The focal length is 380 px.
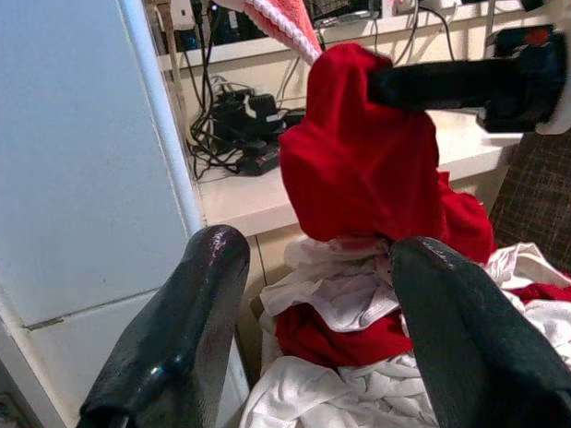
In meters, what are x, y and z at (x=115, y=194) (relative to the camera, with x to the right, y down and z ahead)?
(-0.103, -0.012, 0.229)

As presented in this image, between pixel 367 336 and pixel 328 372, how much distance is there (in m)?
0.05

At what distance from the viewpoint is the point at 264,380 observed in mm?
352

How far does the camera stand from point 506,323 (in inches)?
2.41

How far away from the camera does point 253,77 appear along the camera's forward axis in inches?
36.43

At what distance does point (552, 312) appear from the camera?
0.37 m

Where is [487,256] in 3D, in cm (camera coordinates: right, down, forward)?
(18.5, 3.9, 34.1)

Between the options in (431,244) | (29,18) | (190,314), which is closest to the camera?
(190,314)

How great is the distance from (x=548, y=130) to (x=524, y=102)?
0.090 ft

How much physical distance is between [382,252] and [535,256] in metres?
0.24

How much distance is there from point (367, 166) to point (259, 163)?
19.70 inches

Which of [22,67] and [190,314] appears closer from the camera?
[190,314]

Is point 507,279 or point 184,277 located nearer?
point 184,277

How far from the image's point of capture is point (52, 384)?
260mm

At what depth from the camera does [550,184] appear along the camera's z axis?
0.58 meters

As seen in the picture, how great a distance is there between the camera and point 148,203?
0.781 ft

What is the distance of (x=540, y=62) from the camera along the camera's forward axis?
210 millimetres

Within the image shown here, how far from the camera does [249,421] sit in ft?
1.02

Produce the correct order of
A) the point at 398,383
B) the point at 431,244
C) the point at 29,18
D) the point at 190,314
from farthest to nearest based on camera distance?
the point at 398,383
the point at 29,18
the point at 431,244
the point at 190,314

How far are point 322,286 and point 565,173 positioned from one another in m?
0.43

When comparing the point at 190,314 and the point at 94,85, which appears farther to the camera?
the point at 94,85

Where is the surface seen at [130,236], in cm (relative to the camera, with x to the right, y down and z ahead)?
(-10.0, 1.5, 24.3)

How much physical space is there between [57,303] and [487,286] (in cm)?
25.9
